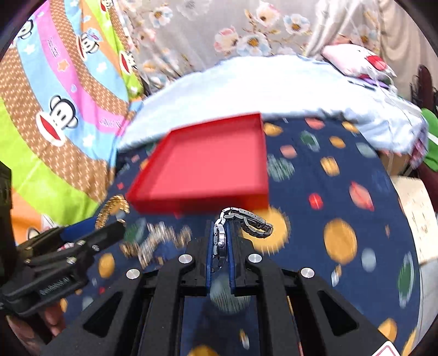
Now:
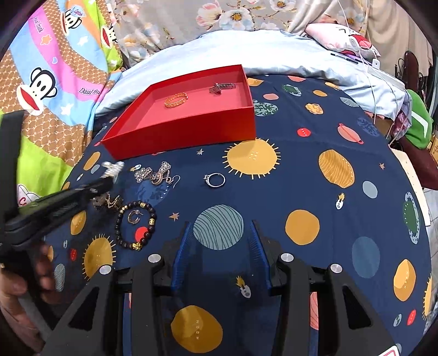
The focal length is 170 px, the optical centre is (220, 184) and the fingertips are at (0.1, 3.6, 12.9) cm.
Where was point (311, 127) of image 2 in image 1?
[324, 193]
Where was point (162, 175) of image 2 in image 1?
[184, 239]
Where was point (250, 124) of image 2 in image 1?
[264, 197]
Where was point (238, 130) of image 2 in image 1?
[253, 201]
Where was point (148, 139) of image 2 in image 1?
[169, 201]
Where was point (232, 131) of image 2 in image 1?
[246, 203]
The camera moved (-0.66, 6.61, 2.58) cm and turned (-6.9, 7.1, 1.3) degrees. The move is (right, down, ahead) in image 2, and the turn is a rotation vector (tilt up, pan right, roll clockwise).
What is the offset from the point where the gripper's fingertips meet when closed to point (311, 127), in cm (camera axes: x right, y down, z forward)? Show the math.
In image 1: (324, 193)
Lens distortion: too large to triangulate
Depth by eye ≈ 22.0 cm
Right of the camera ≈ 13.9 cm
Down from the camera ≈ -8.6 cm
From the fingertips = (right, down, depth) − fingertips = (13.9, -8.6, 22.0) − (0.1, 3.6, 12.9) = (13.8, -12.2, 9.1) cm
If I closed now, would that point be between the fingertips? no
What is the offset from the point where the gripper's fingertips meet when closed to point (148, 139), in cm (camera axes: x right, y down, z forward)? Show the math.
In image 1: (169, 201)
Lens distortion: too large to triangulate
Depth by eye ≈ 22.2 cm
Right of the camera ≈ -10.2 cm
Down from the camera ≈ -6.4 cm
From the fingertips = (right, down, depth) − fingertips = (-10.2, -6.4, 22.2) − (0.1, 3.6, 12.9) = (-10.3, -10.0, 9.3) cm
If I closed now, would that point be between the fingertips? no
